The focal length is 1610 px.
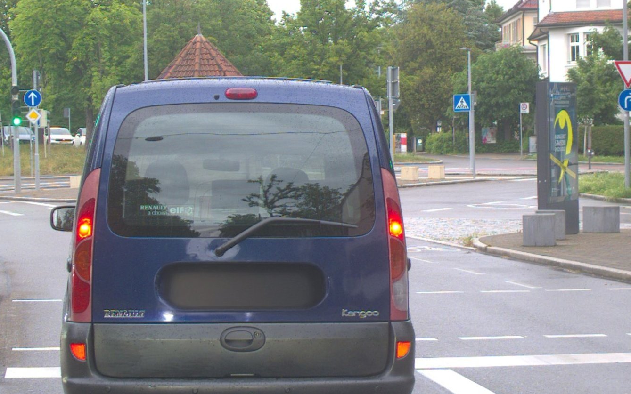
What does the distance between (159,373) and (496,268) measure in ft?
45.2

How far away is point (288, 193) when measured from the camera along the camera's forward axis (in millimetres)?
7112

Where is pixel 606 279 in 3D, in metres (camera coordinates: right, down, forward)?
(3.37, 0.95, 18.82)

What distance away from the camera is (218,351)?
23.1 ft

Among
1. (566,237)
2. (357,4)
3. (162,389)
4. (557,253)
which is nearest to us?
(162,389)

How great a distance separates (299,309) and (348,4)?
72753 mm

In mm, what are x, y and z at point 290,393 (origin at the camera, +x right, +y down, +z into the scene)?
(-112, 860, 7123)

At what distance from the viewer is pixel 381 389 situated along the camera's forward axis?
719 cm

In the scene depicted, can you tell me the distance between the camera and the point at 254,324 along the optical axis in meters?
7.03

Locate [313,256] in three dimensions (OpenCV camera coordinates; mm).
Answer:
(-11, 259, 7065)

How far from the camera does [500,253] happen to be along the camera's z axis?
75.1 ft

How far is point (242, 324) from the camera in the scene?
7003mm

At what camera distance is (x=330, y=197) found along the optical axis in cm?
751

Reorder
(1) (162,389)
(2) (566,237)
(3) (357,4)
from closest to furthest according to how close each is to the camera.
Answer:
(1) (162,389)
(2) (566,237)
(3) (357,4)

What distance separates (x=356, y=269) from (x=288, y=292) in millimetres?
315

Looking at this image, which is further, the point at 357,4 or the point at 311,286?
the point at 357,4

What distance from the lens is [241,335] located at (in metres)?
7.02

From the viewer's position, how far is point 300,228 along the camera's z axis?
7050mm

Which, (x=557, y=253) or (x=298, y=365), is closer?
(x=298, y=365)

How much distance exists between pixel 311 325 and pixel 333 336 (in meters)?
0.11

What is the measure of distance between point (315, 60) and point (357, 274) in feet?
231

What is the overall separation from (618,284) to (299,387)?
11360mm

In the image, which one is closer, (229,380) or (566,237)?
(229,380)
